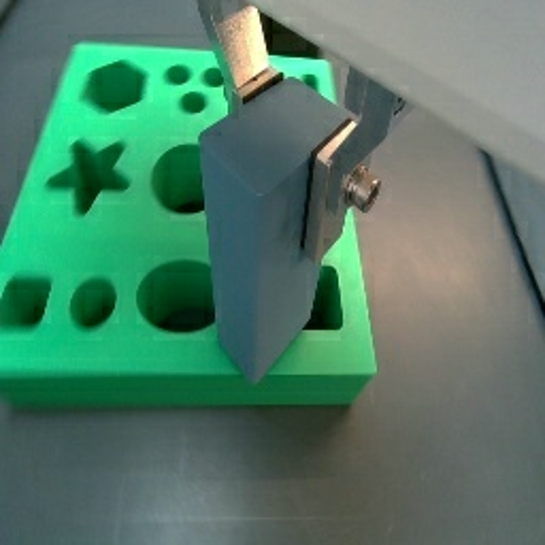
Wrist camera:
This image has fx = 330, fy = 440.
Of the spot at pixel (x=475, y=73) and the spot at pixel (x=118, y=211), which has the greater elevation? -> It's the spot at pixel (x=475, y=73).
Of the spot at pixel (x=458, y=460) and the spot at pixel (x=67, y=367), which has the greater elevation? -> The spot at pixel (x=67, y=367) is higher.
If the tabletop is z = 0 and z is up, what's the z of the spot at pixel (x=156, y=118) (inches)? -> Its height is 1.9 inches.
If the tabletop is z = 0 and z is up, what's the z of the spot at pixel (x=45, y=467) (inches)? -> It's 0.0 inches up.
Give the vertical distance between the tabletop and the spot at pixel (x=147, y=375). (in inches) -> Its height is 1.9 inches.
